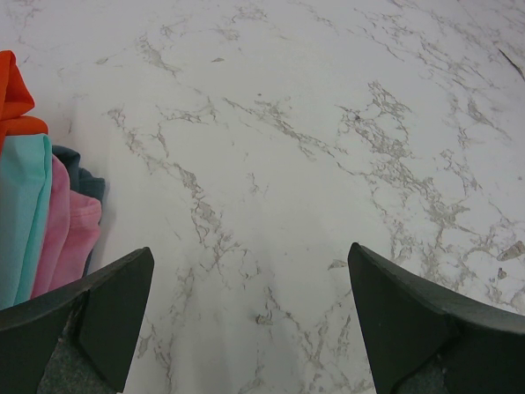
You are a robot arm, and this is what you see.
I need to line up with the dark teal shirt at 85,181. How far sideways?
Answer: 4.5 inches to the left
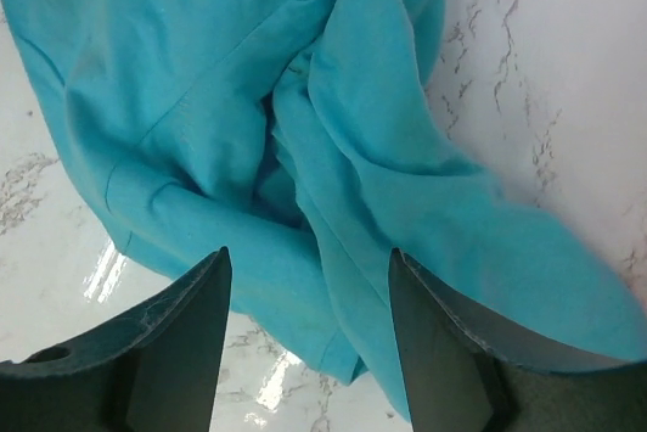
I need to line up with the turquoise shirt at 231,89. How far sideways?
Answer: 1.2 inches to the left
